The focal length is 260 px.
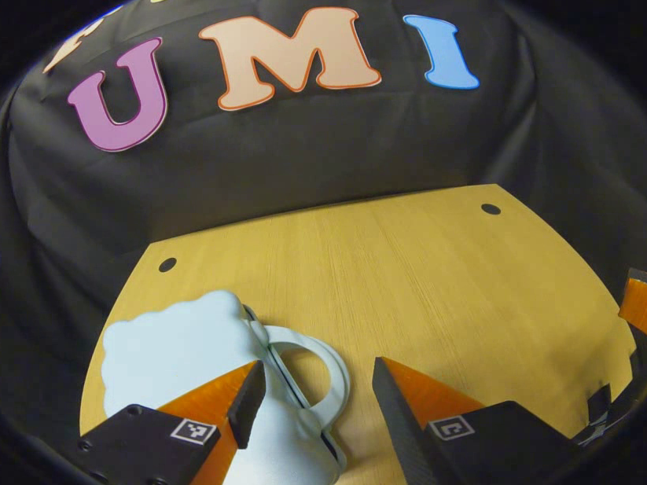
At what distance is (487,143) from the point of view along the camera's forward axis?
1.647 ft

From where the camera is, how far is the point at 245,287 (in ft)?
1.48

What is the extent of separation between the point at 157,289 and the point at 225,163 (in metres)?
0.37

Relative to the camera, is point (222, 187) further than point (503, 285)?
Yes

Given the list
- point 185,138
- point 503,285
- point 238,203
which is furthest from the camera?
point 238,203

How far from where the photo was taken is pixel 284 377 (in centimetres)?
23.7

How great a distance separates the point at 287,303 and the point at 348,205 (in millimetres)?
335

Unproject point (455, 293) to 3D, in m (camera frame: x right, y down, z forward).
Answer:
(0.213, 0.089, 0.357)

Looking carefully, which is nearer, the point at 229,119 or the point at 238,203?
the point at 229,119

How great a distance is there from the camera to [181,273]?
0.51 meters

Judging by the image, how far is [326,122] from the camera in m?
0.49

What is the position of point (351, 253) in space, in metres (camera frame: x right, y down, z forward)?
(0.053, 0.024, 0.479)

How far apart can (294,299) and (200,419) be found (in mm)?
341

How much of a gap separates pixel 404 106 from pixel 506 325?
1.717 ft

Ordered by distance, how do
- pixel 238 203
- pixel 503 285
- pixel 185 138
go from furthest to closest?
pixel 238 203 → pixel 185 138 → pixel 503 285

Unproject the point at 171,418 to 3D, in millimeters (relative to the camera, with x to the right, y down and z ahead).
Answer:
(-59, 76, 60)

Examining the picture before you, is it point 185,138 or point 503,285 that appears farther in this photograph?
point 185,138

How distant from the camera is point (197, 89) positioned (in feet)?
1.25

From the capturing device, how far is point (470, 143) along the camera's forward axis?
1.672 feet

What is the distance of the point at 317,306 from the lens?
15.22 inches

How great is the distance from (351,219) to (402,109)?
1.045 feet

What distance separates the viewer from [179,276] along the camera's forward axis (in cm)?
51.0

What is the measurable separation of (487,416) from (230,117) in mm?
602
